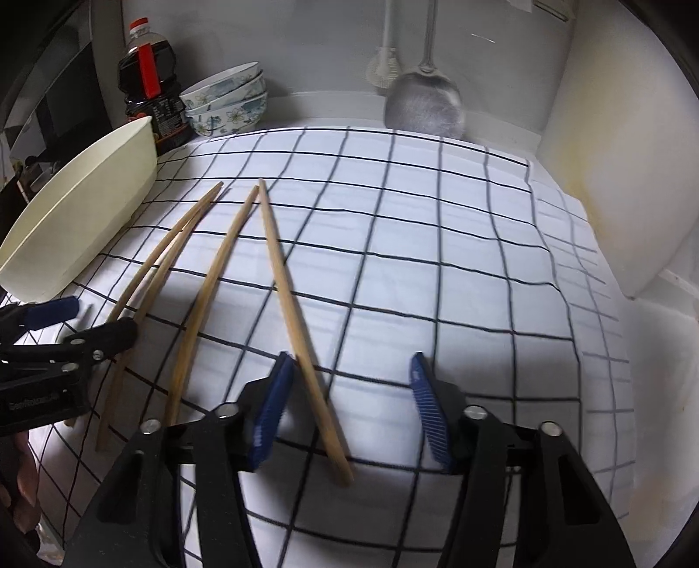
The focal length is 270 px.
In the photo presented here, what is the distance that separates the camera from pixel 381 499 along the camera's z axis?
0.298 feet

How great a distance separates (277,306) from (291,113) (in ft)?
1.127

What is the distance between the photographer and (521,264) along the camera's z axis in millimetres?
161

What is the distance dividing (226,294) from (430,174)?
0.643ft

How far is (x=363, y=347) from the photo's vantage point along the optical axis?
0.437 ft

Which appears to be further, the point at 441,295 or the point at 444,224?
the point at 444,224

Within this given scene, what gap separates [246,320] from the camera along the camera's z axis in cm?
14.0

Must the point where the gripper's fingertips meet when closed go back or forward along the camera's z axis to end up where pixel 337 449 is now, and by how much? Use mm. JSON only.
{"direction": "back", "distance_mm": 26}

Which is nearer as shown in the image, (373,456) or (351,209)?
(373,456)

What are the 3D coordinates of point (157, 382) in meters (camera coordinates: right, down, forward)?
(-0.108, 0.047, 0.116)

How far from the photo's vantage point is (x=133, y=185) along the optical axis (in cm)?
18.1

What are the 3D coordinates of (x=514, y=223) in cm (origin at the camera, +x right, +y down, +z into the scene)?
(13.9, -6.3, 19.2)

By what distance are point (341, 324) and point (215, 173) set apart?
0.220 meters

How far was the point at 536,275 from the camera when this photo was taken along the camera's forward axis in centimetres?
15.4

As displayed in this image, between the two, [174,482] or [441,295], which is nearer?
[174,482]

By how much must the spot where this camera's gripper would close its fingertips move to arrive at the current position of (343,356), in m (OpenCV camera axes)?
(-0.005, -0.008, 0.001)

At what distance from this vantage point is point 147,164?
0.200 m

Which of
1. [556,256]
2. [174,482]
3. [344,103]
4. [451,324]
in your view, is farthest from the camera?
[344,103]

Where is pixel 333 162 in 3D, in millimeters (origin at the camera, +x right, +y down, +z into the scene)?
(-16, -126, 229)

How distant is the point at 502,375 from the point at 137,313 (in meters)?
0.227

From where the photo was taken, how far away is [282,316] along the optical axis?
0.142 meters

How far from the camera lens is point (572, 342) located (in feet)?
0.405

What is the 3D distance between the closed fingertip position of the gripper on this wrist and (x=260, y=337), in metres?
0.052

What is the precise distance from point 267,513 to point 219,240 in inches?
6.86

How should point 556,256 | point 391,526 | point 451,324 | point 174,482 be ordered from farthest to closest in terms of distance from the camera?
point 556,256, point 451,324, point 391,526, point 174,482

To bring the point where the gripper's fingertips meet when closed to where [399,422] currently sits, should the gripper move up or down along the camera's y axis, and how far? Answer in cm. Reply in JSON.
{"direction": "down", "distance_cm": 2.0}

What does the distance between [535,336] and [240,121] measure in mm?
376
